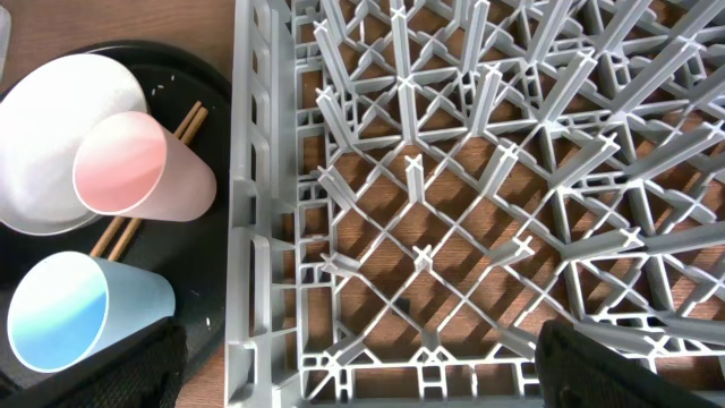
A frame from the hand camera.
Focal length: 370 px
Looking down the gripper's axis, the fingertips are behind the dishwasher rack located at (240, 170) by 14.2 centimeters.
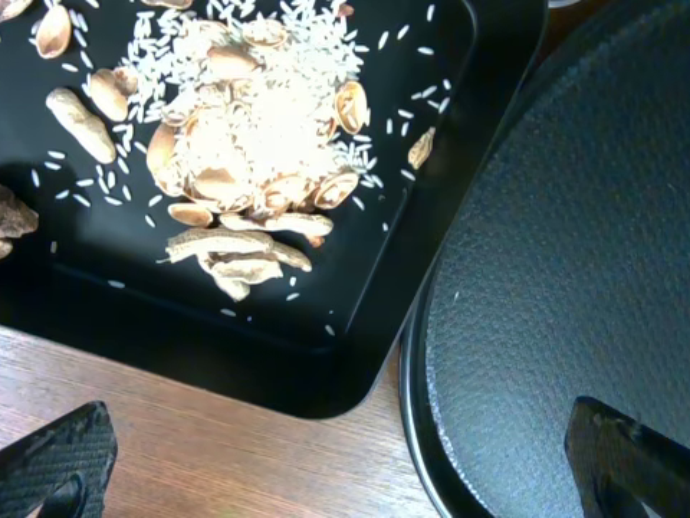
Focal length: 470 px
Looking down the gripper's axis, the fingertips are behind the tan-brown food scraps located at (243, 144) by 11.7 centimeters.
